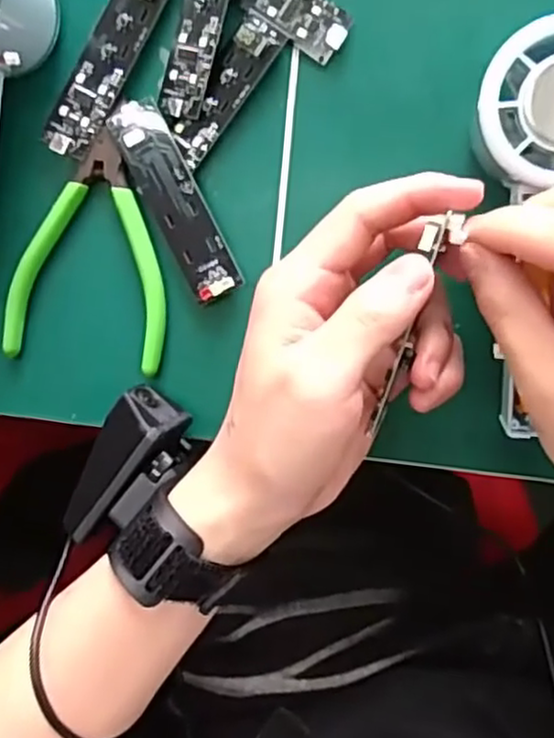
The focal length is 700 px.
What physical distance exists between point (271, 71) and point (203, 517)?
191 mm

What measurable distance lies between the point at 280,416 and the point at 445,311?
0.253 ft

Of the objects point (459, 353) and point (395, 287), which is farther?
point (459, 353)

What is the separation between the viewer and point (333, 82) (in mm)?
297

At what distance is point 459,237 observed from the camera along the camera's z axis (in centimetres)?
23.2

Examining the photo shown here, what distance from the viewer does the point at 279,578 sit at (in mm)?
384

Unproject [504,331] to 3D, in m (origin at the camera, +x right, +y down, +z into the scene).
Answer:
(0.074, -0.012, 0.225)

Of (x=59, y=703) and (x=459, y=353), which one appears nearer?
(x=459, y=353)

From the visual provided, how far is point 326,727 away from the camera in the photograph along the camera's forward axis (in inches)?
13.86

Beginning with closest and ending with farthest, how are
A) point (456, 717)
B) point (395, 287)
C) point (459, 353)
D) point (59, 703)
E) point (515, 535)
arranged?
point (395, 287)
point (459, 353)
point (59, 703)
point (456, 717)
point (515, 535)

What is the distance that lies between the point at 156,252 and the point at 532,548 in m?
0.25

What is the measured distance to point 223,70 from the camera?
29.9 cm

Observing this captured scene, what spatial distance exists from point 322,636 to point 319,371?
0.695ft

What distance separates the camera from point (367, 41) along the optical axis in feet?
0.96

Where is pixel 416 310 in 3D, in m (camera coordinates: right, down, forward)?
(0.047, -0.020, 0.230)

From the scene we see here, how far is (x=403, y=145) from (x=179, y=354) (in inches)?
5.33

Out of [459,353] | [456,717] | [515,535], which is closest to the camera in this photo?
[459,353]

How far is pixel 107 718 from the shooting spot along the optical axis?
298 mm

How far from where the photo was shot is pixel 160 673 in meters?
0.31

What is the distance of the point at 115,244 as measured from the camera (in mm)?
319

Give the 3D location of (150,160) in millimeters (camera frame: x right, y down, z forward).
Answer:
(-56, -92, 306)

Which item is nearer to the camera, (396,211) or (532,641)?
(396,211)

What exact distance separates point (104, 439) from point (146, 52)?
6.79 inches
